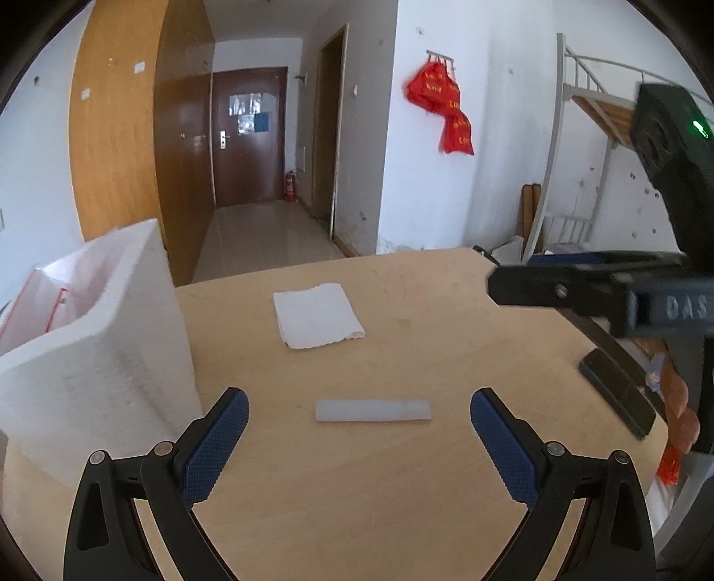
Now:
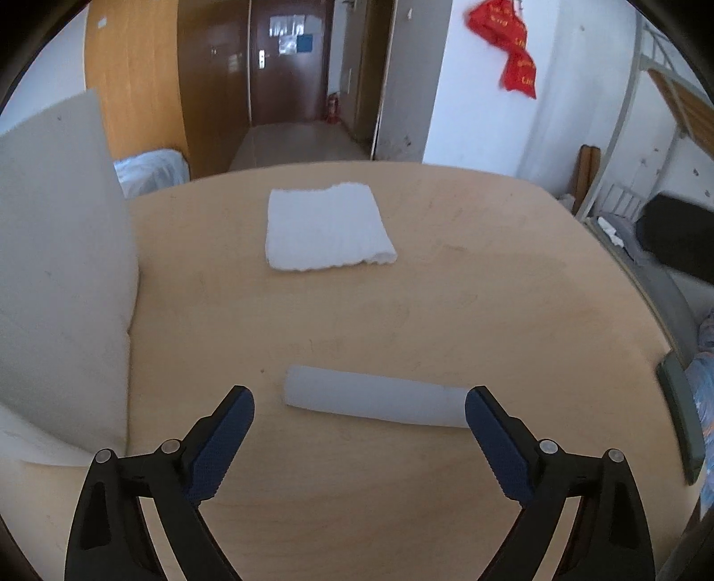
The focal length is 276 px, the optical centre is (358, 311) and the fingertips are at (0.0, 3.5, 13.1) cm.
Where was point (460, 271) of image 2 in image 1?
[407, 335]
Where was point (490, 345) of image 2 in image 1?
[432, 375]
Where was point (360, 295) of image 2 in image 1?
[347, 359]
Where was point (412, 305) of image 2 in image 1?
[379, 360]
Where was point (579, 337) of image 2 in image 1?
[499, 361]
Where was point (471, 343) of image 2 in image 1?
[419, 376]
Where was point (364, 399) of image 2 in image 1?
[359, 411]
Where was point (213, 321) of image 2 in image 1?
[259, 383]
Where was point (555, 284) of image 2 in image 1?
[478, 330]
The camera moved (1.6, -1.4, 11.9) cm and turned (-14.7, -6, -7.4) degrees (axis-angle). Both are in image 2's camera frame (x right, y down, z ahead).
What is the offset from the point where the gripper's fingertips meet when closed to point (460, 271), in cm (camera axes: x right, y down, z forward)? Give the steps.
Same point in image 1: (407, 335)
Lens distortion: too large to triangulate
Depth ≈ 20.1 cm
Right of the camera ≈ 7.9 cm
Down from the camera ≈ -3.1 cm
Offset = (right, down, depth) − fingertips = (7.9, -3.1, 20.1) − (0.0, 3.5, 13.1) = (7.9, -6.6, 7.0) cm
Between the fingers? no
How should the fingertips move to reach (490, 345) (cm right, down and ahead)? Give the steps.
Same point in image 1: (432, 375)
Lens distortion: too large to triangulate
Depth ≈ 16.1 cm
Right of the camera ≈ 8.4 cm
Down from the camera ≈ 2.2 cm
Offset = (right, down, depth) − fingertips = (8.4, 2.2, 16.1) − (0.0, 3.5, 13.1) = (8.4, -1.3, 3.0) cm
Between the fingers? no
